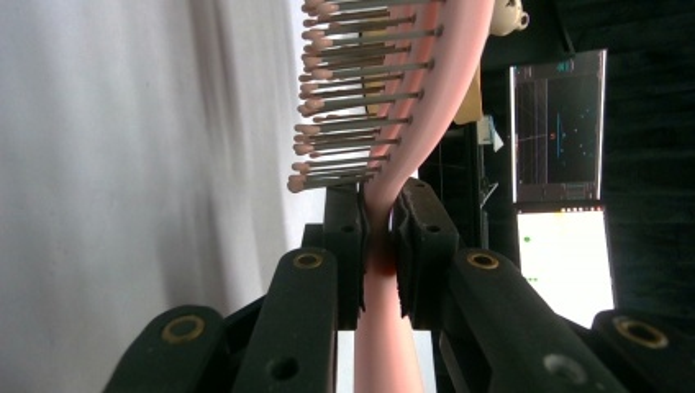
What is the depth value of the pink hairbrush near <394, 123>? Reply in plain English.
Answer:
The estimated depth of the pink hairbrush near <394, 123> from the camera is 8.2 cm.
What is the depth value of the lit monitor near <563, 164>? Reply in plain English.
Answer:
The estimated depth of the lit monitor near <563, 164> from the camera is 156.6 cm.
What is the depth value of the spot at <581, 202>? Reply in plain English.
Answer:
The estimated depth of the spot at <581, 202> from the camera is 156.2 cm.
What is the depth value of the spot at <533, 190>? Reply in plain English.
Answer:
The estimated depth of the spot at <533, 190> from the camera is 160.7 cm.
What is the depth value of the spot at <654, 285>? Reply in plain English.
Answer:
The estimated depth of the spot at <654, 285> from the camera is 187.2 cm.
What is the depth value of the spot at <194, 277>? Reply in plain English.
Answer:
The estimated depth of the spot at <194, 277> from the camera is 9.7 cm.
